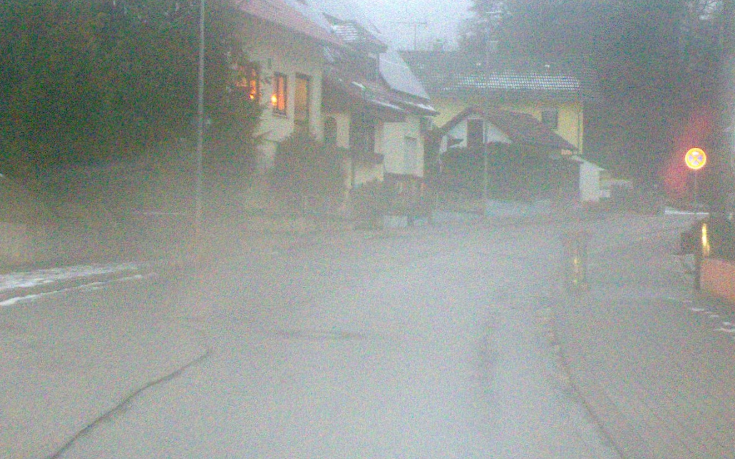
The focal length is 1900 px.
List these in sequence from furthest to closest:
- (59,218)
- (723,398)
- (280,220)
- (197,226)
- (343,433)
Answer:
(280,220) → (197,226) → (59,218) → (723,398) → (343,433)

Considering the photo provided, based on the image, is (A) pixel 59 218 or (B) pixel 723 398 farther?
(A) pixel 59 218

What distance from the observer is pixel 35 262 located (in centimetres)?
2987

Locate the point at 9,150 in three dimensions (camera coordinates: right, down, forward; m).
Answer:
(-6.03, -1.33, 32.13)

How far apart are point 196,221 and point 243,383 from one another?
28.4m

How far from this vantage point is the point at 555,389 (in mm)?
14130

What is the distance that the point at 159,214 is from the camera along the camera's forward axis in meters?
42.4

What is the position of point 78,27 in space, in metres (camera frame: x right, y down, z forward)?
(-5.00, -3.48, 33.03)

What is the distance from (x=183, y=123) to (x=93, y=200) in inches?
337

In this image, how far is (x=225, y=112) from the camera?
44.6 meters

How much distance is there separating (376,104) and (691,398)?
1956 inches

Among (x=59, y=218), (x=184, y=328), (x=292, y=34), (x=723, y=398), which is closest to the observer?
(x=723, y=398)

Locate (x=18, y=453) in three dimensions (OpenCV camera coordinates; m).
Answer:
(-1.89, 1.20, 10.33)

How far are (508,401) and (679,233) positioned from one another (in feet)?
146

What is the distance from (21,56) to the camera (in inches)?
1255

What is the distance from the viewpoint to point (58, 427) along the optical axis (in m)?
11.4

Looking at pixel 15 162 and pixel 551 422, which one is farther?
pixel 15 162

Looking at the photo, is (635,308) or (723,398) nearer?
(723,398)

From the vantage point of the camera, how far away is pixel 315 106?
2470 inches

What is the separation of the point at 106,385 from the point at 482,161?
201 ft

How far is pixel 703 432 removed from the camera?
1137cm

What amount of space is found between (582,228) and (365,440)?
17.4 metres

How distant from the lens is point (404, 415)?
12.5 metres
